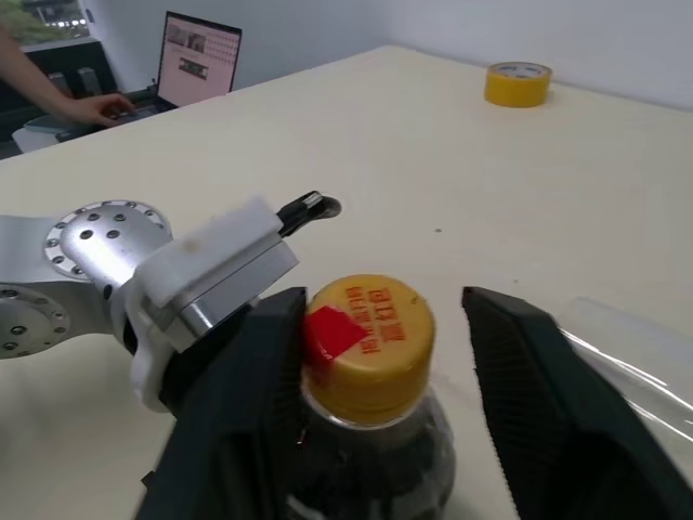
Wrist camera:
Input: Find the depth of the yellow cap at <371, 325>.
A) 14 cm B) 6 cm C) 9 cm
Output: C
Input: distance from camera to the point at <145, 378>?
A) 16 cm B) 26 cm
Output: A
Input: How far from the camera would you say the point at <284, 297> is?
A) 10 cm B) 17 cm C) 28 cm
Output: A
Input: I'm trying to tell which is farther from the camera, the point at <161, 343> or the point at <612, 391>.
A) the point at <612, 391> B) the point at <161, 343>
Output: B
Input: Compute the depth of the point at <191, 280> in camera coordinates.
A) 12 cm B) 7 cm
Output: A
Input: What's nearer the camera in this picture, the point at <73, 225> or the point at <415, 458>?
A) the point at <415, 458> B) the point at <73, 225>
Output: A
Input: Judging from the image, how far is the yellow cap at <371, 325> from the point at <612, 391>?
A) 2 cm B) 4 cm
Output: B
